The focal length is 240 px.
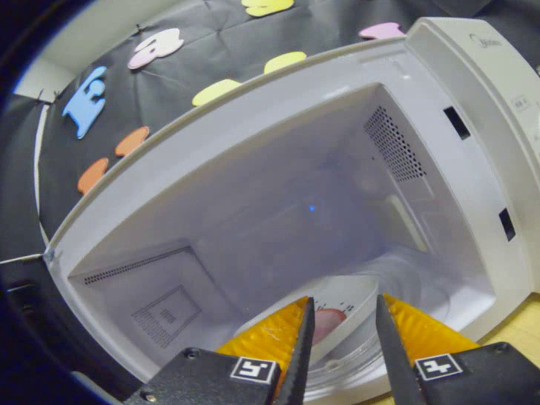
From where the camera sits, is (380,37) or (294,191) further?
(380,37)

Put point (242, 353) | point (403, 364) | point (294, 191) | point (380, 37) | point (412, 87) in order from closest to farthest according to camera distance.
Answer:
point (403, 364)
point (242, 353)
point (412, 87)
point (294, 191)
point (380, 37)

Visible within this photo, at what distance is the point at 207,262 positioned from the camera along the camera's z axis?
1.208ft

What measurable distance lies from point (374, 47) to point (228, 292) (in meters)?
0.406

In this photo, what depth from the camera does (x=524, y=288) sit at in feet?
0.281

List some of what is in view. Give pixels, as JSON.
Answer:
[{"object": "microwave oven", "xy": [332, 178]}, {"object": "glass turntable", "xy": [370, 349]}, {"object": "white plate", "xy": [343, 304]}]

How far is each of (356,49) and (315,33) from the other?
2.242ft

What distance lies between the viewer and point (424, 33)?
0.084m

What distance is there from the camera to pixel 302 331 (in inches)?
3.97

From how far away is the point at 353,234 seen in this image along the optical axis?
0.345m

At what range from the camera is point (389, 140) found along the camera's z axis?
0.142 m

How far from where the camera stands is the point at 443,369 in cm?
4.3

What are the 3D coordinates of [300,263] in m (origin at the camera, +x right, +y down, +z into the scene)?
(0.045, 0.108, 0.359)

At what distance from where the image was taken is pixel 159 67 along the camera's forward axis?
59.1 cm

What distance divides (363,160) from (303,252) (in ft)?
0.664

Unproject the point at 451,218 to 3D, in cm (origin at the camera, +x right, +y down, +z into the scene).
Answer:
(11.0, 1.1, 11.5)

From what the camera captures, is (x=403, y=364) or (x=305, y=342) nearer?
(x=403, y=364)

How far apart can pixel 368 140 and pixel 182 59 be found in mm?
741
